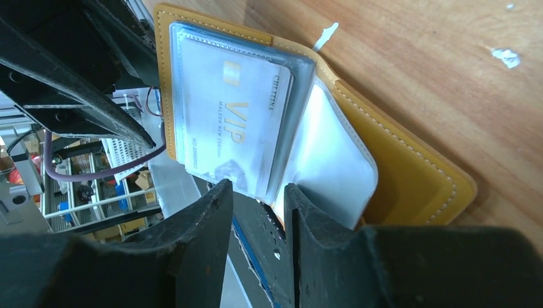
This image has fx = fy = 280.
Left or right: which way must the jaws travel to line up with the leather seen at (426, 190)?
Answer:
right
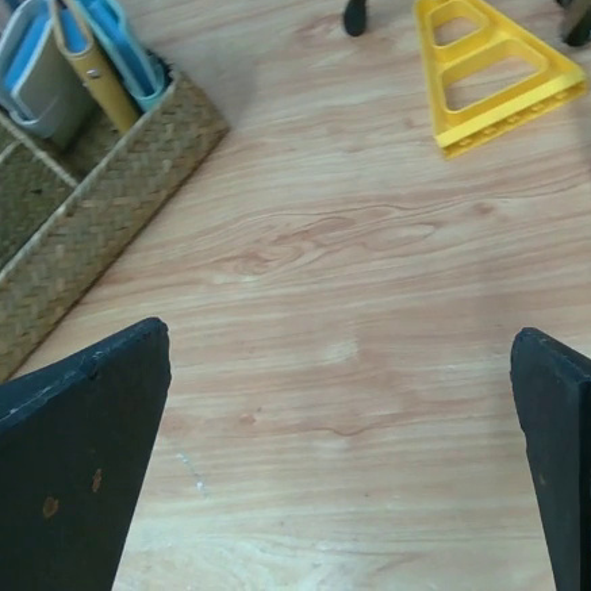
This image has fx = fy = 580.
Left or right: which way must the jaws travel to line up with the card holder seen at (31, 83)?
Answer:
left
